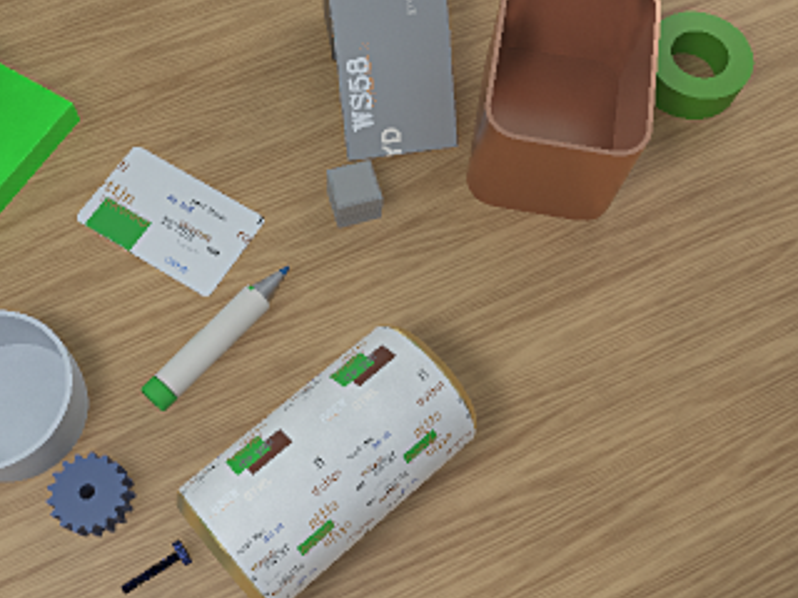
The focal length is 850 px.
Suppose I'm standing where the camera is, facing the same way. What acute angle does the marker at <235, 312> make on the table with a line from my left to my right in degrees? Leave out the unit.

50

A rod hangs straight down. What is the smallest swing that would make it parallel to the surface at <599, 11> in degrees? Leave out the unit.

0

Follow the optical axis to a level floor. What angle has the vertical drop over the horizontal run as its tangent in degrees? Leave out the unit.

66

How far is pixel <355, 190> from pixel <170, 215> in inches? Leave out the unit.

3.9

